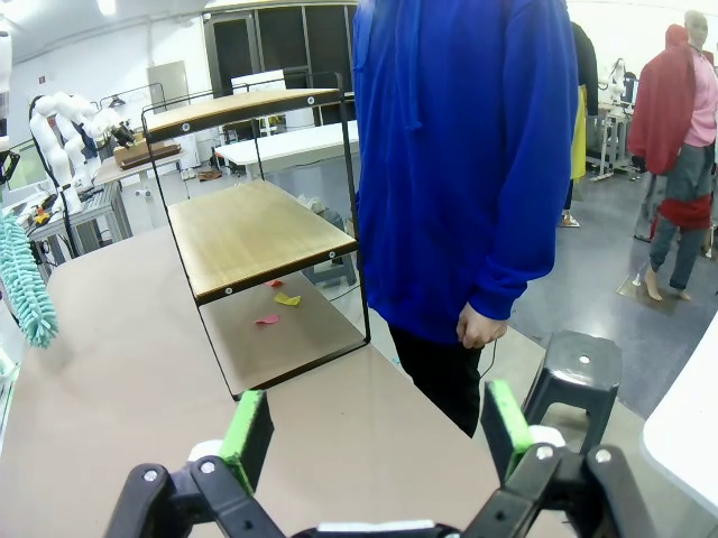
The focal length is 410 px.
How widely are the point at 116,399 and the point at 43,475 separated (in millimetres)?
167

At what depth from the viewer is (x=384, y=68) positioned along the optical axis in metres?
0.608

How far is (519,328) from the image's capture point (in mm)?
1803

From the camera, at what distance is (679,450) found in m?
0.329

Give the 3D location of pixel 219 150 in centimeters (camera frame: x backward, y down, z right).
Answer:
(-206.5, -70.8, -77.2)

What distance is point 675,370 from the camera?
1365 mm

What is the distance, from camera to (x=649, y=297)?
1.835m

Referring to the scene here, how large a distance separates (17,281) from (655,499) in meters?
1.784

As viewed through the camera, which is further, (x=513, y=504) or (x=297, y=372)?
(x=297, y=372)

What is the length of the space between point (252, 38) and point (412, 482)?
7.678 metres

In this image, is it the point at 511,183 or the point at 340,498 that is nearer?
the point at 340,498

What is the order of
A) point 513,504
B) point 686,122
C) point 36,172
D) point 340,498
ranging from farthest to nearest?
point 36,172
point 686,122
point 340,498
point 513,504

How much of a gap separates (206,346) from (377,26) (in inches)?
23.56

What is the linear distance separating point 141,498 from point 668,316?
231.6 cm

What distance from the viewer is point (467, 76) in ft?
1.604

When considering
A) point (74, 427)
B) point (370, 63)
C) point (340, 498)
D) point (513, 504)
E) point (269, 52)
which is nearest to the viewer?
point (513, 504)

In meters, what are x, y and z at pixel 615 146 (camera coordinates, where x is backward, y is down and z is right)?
(-3.662, -1.463, 2.820)

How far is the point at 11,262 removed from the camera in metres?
0.533

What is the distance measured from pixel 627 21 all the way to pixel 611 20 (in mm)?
213

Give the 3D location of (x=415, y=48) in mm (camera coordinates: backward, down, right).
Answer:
(-509, -329, 80)

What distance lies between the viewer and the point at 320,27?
7.018m

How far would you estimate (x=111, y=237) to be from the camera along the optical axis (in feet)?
7.083

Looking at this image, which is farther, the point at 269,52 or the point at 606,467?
the point at 269,52
